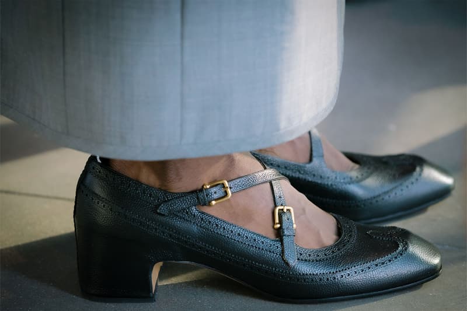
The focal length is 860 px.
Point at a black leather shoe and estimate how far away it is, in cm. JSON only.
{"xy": [226, 247], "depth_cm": 58.0}
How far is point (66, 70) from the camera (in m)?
0.47
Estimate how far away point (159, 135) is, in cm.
47.1
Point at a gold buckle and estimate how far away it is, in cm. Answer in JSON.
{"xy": [224, 188], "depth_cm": 57.0}
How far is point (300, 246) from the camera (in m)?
0.59
